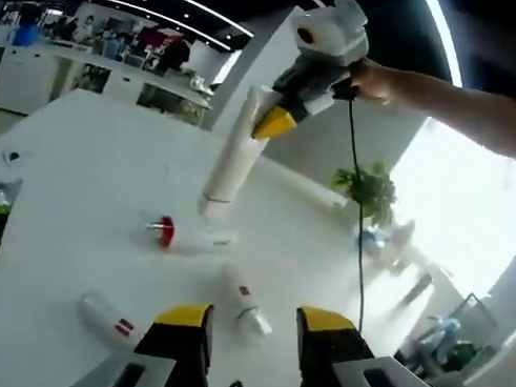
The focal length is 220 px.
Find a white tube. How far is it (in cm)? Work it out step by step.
Pixel: (241, 151)
Edges: (224, 146), (254, 161)
Apparent span = sqrt((254 - 224)^2 + (161 - 146)^2) = 34 px
Real span ≈ 4.0 cm
Distance from the camera = focal length * real span / apparent span = 220 * 4.0 / 34 = 25.9 cm
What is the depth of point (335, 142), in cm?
268.2
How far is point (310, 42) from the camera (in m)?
0.188
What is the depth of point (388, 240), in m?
0.850
